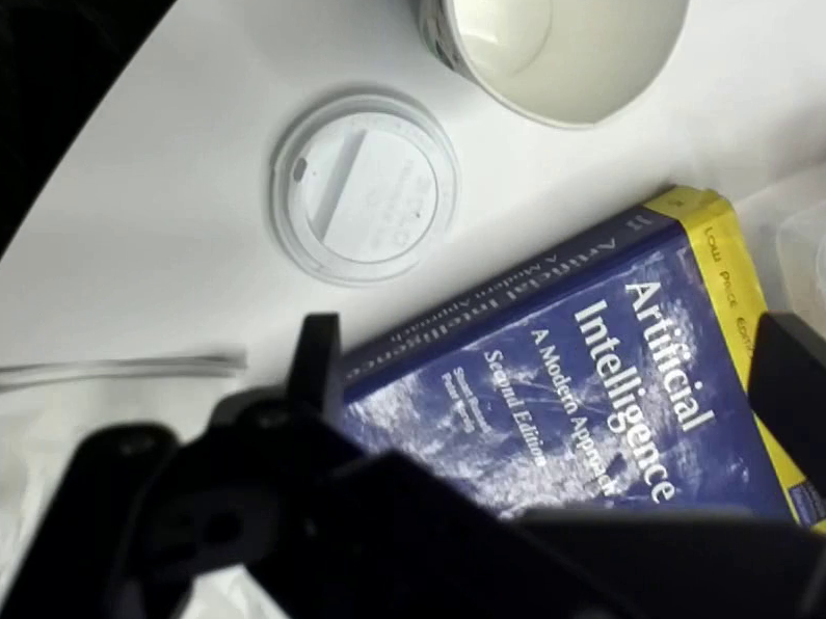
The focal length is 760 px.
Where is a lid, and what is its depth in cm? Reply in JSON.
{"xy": [364, 164], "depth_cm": 34.6}
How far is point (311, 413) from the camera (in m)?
0.117
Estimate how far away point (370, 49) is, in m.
0.335
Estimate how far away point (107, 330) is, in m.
0.345
